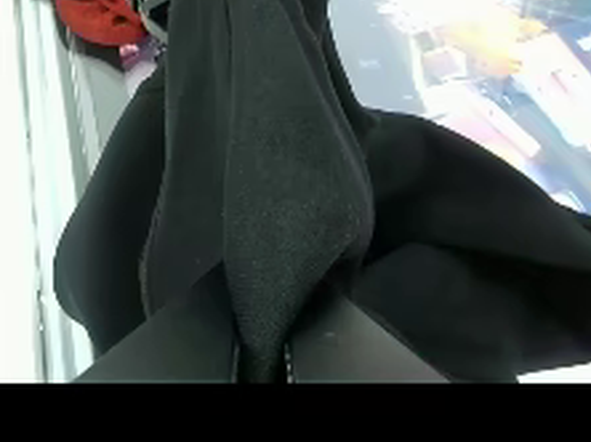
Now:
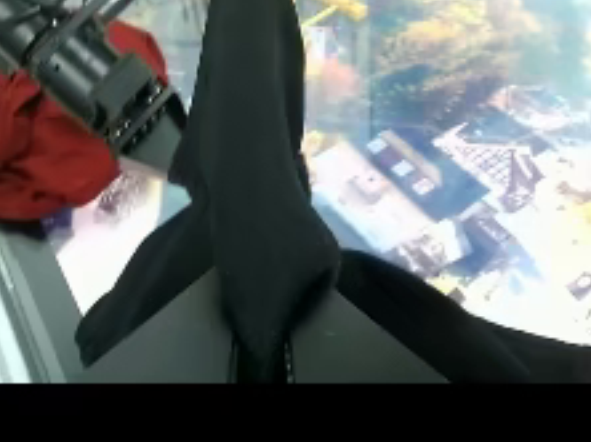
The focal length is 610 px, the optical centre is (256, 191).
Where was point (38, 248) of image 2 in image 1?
[111, 77]
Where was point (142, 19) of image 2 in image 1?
out of view
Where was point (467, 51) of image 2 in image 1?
out of view
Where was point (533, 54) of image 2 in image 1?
out of view
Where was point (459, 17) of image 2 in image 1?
out of view
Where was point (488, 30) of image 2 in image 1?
out of view
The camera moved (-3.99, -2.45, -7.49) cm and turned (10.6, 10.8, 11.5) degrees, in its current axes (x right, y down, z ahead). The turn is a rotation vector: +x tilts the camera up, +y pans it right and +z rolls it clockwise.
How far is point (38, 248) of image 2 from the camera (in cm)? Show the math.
In image 1: (111, 77)
Lens distortion: small
Corrected for the turn = (111, 77) rotated by (-10.6, -10.8, -11.5) degrees = (-24, 232)
Disparity in x = -24 - 38 = -62 px
Pixels from centre = -24 - 256 = -280 px
Depth = (focal length * move right - pixels from centre * move ahead) / disparity = (610 * (-3.99) - (-280) * (-7.49)) / (-62) = (-2433.9 - 2097.2) / (-62) = -4531.1 / (-62) = 73.1 cm
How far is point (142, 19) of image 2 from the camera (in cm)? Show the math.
In image 1: out of view, so can't triangulate
Depth by eye ≈ 94.4 cm
